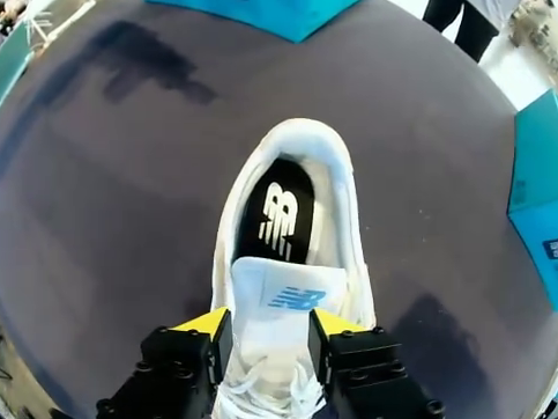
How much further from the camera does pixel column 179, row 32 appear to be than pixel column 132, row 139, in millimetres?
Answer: 41
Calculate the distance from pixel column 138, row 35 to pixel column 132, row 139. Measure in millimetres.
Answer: 224
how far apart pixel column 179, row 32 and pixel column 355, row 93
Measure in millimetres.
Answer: 276
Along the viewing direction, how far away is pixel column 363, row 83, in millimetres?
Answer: 274
